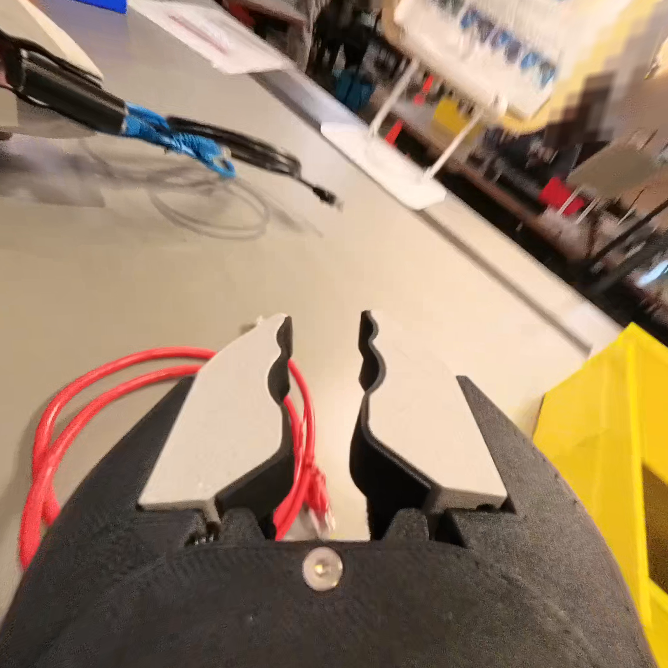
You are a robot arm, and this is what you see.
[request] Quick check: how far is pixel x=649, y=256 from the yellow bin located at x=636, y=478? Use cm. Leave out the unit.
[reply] 59.5
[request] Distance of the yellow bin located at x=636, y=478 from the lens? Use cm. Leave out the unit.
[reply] 17.4
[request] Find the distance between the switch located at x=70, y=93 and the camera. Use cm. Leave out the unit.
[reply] 19.7
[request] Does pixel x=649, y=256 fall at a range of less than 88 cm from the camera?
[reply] Yep.
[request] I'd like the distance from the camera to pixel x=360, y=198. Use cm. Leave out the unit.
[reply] 48.1
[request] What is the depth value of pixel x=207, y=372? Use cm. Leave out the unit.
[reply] 9.5
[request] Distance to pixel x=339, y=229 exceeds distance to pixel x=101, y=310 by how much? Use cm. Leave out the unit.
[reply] 18.9
